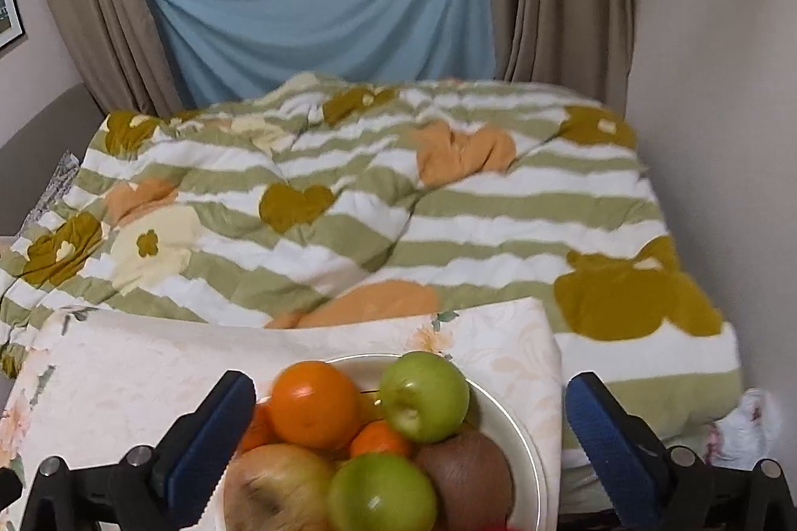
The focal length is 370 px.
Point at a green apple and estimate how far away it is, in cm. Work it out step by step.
Pixel: (423, 395)
Edges: (385, 369), (462, 424)
Size in the image = √((462 - 385)² + (424 - 369)²) = 95 px
True size ≈ 5.2 cm
Distance from the camera = focal length · true size / size in the image = 370 · 5.2 / 95 = 20.3 cm
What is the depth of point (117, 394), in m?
0.272
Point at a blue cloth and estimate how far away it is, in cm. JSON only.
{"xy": [322, 22], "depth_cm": 111.7}
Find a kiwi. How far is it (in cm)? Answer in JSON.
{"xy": [468, 476], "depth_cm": 17.2}
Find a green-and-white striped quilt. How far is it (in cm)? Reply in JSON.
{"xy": [383, 222], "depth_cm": 61.5}
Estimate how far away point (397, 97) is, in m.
0.933
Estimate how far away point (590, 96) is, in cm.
107.9
